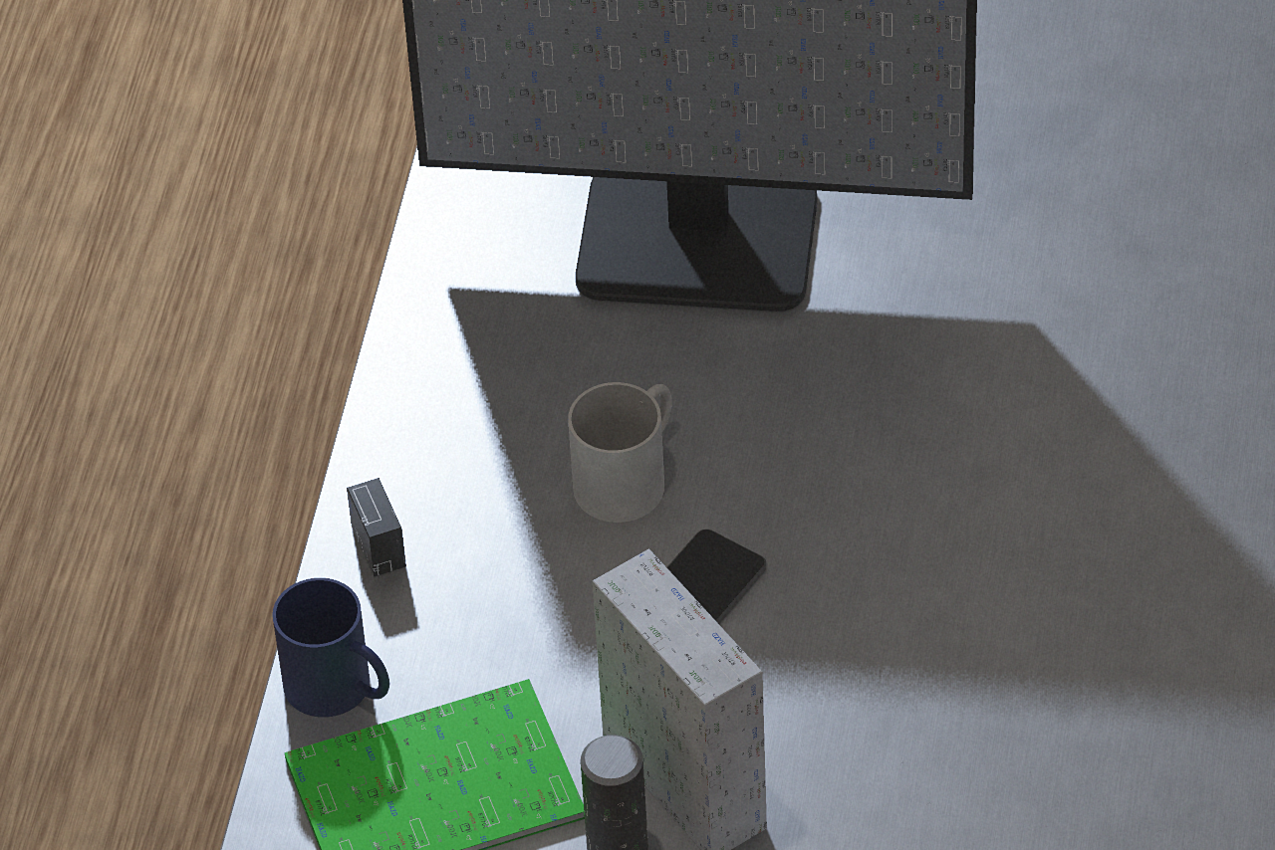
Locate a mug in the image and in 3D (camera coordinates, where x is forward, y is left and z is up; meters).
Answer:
(619,450), at (4.459, 0.017, -0.023)

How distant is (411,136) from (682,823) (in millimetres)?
1653

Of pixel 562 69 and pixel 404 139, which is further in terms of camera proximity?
pixel 404 139

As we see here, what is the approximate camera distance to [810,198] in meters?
4.772

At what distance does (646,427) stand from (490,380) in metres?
0.189

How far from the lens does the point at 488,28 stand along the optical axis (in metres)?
4.560

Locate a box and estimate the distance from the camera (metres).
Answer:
(377,527), 4.465 metres

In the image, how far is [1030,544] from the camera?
4497mm

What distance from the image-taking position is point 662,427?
456.5 cm

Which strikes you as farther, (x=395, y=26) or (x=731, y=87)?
(x=395, y=26)

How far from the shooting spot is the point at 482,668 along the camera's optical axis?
4428 millimetres

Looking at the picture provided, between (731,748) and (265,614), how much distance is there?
4.059 feet

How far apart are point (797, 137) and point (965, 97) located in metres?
0.170

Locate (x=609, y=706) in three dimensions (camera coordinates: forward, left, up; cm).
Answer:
(431.7, 2.5, -24.5)

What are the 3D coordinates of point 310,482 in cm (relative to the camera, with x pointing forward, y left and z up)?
(544.0, 35.8, -6.3)

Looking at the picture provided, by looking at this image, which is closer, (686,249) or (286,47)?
(686,249)

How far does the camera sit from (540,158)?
15.372 feet

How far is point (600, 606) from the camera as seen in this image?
165.99 inches

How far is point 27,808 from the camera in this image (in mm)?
5166
